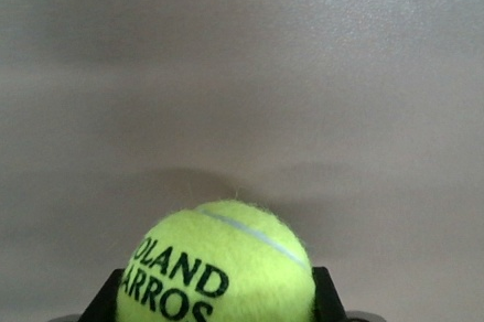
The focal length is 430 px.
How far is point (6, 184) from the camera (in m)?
0.176
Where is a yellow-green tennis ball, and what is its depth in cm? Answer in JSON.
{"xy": [215, 301], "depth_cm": 11.4}
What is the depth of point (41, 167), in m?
0.174
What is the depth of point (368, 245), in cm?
19.1
